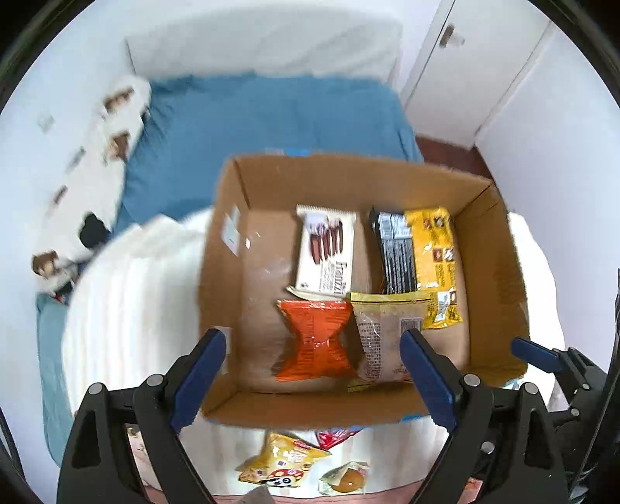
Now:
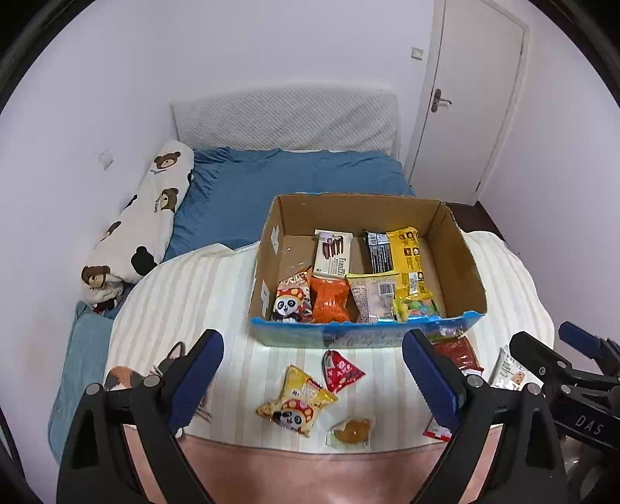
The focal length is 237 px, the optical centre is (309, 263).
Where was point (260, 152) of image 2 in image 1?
[230, 76]
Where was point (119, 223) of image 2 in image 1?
[65, 189]
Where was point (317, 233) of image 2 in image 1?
[300, 212]
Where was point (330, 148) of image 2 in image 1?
[317, 70]
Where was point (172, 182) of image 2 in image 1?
[123, 126]
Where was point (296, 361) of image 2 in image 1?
hidden
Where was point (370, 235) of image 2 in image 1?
[382, 217]
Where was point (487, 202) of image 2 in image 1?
[485, 149]
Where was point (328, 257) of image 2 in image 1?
[318, 260]
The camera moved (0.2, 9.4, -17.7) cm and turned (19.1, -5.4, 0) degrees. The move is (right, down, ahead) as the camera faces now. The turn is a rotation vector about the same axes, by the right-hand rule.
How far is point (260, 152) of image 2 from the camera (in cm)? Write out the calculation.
Match in image 1: (230, 76)
Lens distortion: too large to triangulate
Depth ≈ 140.7 cm
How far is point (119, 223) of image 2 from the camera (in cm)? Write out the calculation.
Match in image 1: (65, 189)
Lens distortion: too large to triangulate
Depth ≈ 81.3 cm
